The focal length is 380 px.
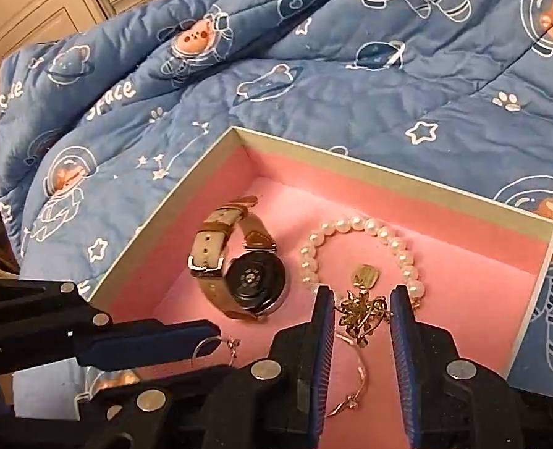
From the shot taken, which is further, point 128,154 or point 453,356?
point 128,154

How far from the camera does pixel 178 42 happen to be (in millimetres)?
348

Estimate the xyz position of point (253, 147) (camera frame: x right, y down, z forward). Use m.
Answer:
(-0.016, -0.049, 0.245)

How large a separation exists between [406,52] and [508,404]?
0.290m

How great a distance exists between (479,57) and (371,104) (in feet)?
0.310

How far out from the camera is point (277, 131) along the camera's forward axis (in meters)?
0.293

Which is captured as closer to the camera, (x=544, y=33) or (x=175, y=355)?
(x=175, y=355)

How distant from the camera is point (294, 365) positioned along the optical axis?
0.285 ft

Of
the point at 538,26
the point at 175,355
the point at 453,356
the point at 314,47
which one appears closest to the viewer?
the point at 453,356

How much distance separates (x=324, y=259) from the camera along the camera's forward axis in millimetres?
215

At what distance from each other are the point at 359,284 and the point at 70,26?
2.265 m

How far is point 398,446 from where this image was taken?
14.6 centimetres

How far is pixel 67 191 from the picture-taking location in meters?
0.339

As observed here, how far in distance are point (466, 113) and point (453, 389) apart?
0.720ft

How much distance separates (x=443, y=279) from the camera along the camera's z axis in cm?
18.1

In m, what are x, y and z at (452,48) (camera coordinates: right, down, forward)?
(0.133, -0.138, 0.250)

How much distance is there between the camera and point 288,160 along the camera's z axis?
229 mm

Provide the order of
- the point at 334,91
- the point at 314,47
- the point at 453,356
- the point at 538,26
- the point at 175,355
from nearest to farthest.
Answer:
the point at 453,356 < the point at 175,355 < the point at 538,26 < the point at 334,91 < the point at 314,47

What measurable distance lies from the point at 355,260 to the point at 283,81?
0.646 feet

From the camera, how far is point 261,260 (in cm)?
22.1

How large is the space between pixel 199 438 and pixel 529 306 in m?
0.116

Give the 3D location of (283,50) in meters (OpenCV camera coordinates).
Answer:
(0.001, -0.168, 0.344)

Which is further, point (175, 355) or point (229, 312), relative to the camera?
point (229, 312)
